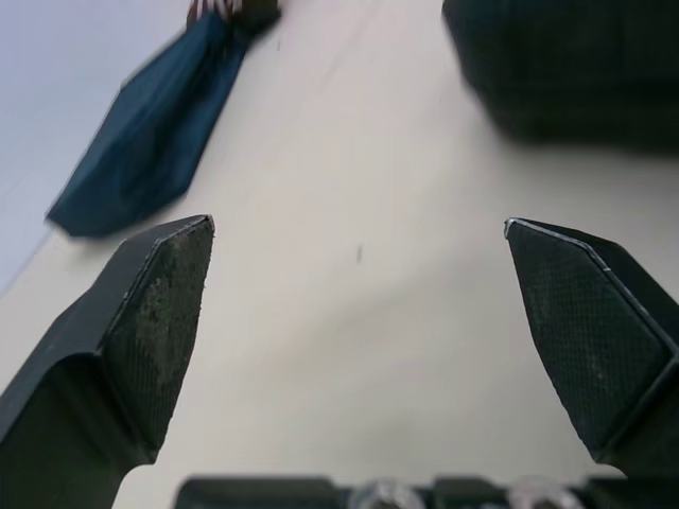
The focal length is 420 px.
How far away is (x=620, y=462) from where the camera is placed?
6.5 centimetres

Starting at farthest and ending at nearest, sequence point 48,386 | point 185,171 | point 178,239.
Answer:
point 185,171, point 178,239, point 48,386

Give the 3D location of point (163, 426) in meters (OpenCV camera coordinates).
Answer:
(-0.030, 0.029, 0.070)

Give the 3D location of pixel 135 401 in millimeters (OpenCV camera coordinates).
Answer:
(-31, 22, 62)

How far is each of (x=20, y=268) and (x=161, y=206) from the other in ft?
0.850

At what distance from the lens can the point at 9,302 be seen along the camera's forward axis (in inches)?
20.41

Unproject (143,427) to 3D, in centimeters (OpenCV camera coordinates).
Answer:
(-3.1, 2.7, 6.4)

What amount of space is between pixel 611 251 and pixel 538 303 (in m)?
0.020

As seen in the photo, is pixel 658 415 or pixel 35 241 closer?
pixel 658 415

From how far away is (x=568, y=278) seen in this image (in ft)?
0.245

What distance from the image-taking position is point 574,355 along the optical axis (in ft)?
0.240

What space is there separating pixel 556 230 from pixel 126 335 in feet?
0.257

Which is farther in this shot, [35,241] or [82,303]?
[35,241]

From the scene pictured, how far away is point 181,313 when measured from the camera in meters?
0.077

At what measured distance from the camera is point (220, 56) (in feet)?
1.623

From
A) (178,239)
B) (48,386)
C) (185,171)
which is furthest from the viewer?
(185,171)

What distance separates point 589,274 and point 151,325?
0.072 metres

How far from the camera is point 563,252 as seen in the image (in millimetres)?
76

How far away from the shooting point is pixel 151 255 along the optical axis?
2.68 inches

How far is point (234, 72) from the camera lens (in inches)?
20.93

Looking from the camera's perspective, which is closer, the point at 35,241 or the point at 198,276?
the point at 198,276
